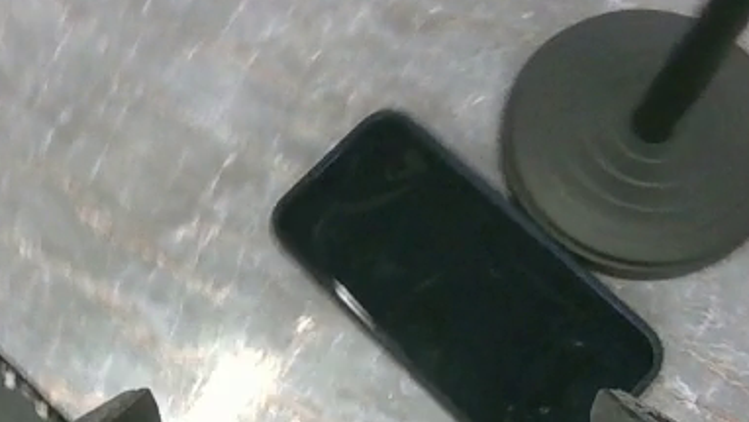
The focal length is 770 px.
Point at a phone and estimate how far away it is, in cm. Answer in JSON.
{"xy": [493, 318], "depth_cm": 28.9}
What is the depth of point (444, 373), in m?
0.285
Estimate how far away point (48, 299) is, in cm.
31.3
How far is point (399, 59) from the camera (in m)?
0.328
